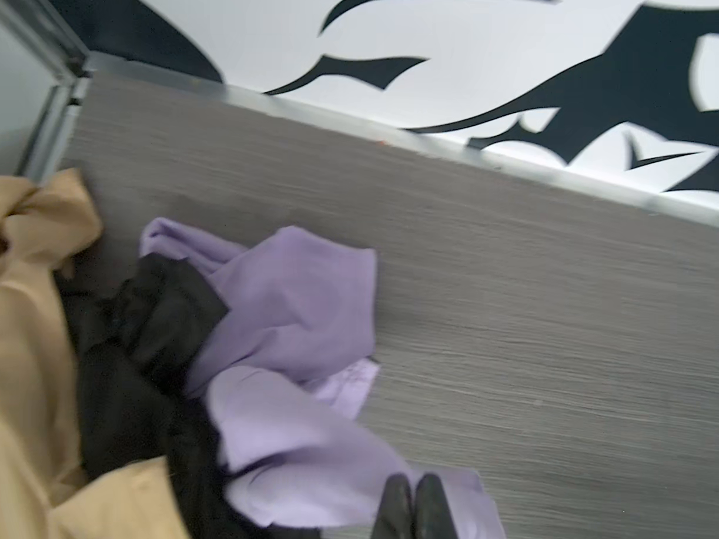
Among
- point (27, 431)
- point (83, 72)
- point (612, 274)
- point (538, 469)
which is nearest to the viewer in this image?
point (27, 431)

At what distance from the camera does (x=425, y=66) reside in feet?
1.150

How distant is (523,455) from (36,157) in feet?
1.742

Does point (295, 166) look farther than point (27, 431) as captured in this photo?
Yes

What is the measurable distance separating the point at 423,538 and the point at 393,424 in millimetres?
297

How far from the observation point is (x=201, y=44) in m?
0.395

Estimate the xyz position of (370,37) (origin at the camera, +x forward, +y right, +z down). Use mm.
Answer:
(337, 12, -183)

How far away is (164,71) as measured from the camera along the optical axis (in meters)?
0.435

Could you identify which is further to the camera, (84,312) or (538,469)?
(538,469)

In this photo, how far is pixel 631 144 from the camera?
0.373 m

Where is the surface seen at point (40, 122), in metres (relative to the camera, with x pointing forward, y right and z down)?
(0.430, -0.305, -0.133)

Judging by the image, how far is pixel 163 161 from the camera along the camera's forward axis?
39.8 centimetres

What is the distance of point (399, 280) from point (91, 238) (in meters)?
0.265

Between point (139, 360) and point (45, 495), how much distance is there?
0.264ft

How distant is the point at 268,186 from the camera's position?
15.62 inches

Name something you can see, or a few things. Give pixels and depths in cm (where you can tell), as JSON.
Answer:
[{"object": "black garment", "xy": [136, 367], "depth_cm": 28.7}, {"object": "cloth", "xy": [295, 305]}]

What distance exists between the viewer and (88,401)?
0.864ft

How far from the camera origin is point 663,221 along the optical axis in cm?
40.6
